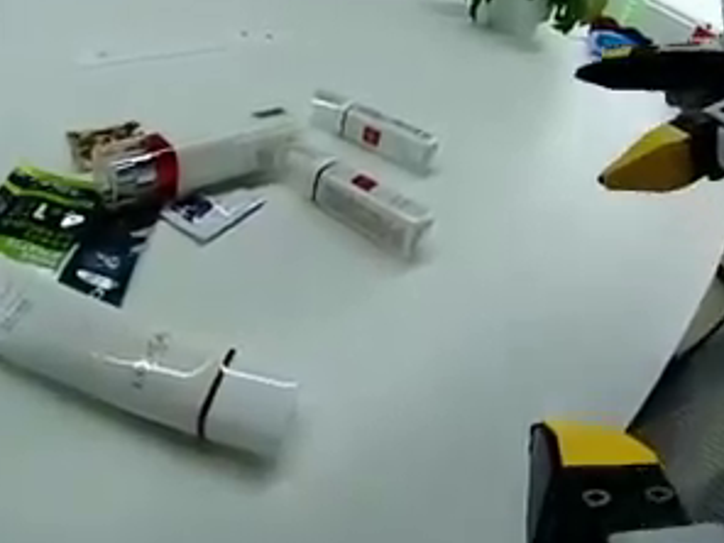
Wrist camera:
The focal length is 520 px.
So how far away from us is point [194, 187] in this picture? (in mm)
341mm.
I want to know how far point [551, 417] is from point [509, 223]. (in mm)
185mm.
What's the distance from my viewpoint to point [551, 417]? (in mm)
280mm.
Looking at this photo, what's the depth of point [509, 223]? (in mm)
418mm.
